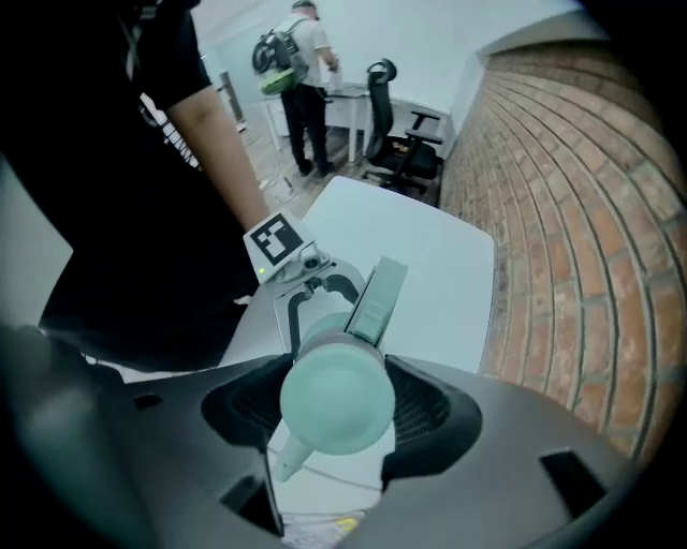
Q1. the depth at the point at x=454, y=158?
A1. About 113.8 centimetres.

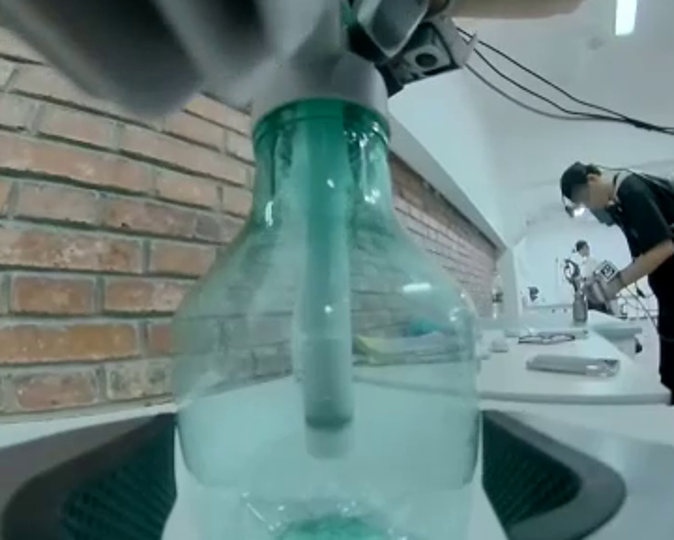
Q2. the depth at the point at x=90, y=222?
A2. About 30.0 centimetres.

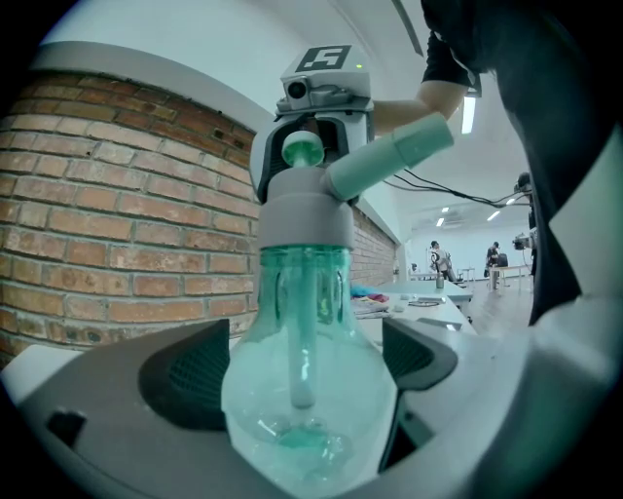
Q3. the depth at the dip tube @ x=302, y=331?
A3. About 8.3 centimetres.

